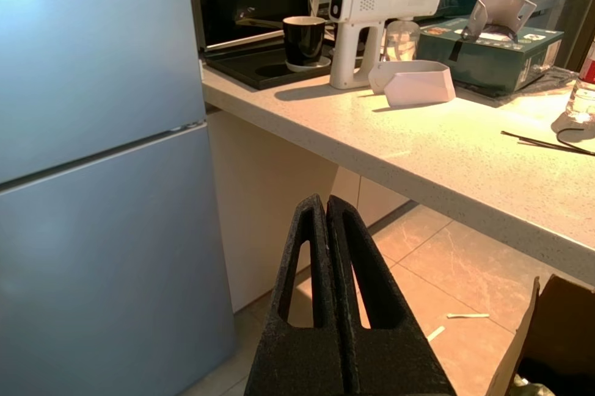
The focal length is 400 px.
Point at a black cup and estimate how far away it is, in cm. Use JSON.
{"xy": [305, 28], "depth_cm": 82.6}
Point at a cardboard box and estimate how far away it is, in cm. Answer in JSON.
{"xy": [495, 63], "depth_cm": 74.1}
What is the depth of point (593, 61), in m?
0.628
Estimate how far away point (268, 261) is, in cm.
132.7
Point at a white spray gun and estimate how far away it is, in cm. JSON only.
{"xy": [354, 20], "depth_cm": 73.1}
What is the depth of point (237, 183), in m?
1.071
